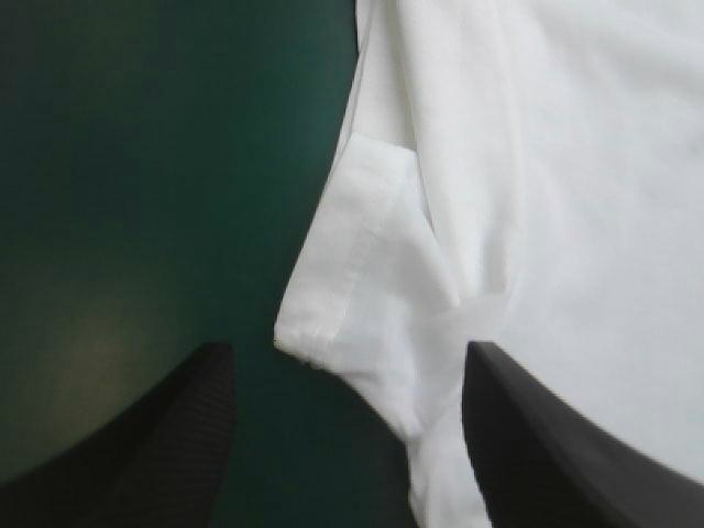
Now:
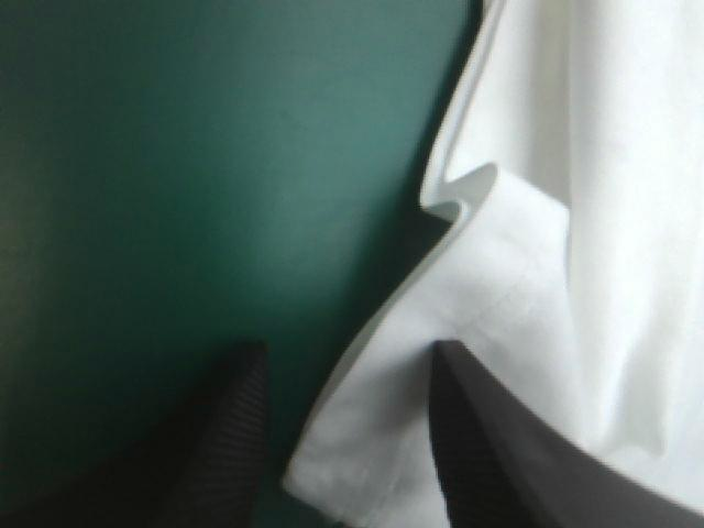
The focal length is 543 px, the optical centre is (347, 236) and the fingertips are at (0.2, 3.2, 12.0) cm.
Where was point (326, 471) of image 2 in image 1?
[294, 330]
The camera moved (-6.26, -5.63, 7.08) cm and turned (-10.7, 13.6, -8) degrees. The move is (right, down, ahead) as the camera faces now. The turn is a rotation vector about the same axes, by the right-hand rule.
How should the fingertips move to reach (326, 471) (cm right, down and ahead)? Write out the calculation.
In image 1: (294, 330)
Lens distortion: small
With the camera's turn undone = (294, 330) rotated by (10.7, -13.6, 8) degrees = (154, 212)
Disparity in y = 212 - 471 = -259 px
Pixels from centre = 212 - 236 = -24 px
Depth = (focal length * move down - pixels from centre * move ahead) / disparity = (543 * (-5.63) - (-24) * 7.08) / (-259) = (-3057.09 - (-169.92)) / (-259) = -2887.17 / (-259) = 11.1 cm
Right of the camera = (x - centre x) * depth / focal length = (326 - 347) * 11.1 / 543 = -0.4 cm
Down from the camera = (y - centre y) * depth / focal length = (471 - 236) * 11.1 / 543 = 4.8 cm
From the fingertips = (right, down, depth) - fingertips = (-0.4, 4.8, 11.1) - (0.2, 3.2, 12.0) = (-0.6, 1.6, -0.9) cm
Would the fingertips close on that exact spot? maybe
